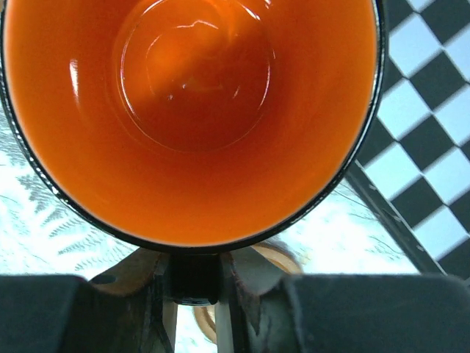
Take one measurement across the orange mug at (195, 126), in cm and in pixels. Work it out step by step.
Actual span: about 9.1 cm
Endpoints: (11, 126), (367, 126)
Span in the image = 367 - 11 = 356 px
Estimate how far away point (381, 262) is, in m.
0.299
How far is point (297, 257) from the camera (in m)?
0.299
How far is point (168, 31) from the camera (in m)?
0.139
